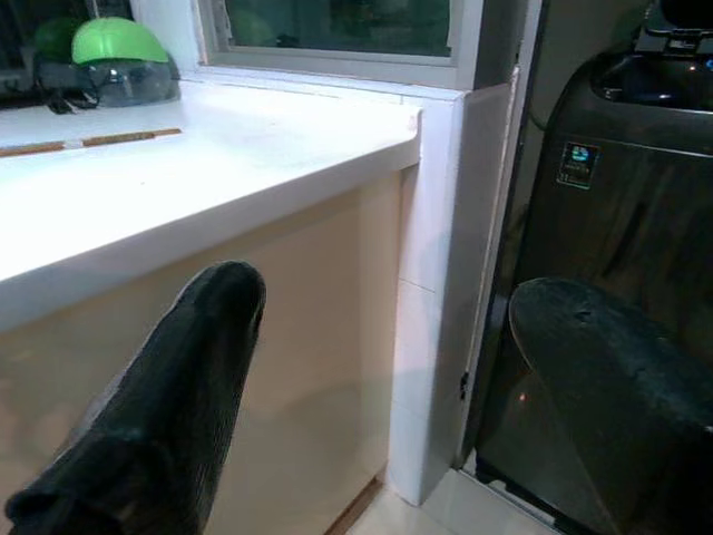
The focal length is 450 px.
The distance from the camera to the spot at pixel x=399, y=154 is 53.4 cm.
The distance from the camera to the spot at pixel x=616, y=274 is 61.2 cm.
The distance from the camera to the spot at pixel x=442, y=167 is 55.4 cm.
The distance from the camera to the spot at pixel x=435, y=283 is 63.2 cm.
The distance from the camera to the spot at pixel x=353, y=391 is 69.0 cm.
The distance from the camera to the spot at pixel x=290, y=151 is 49.8 cm.
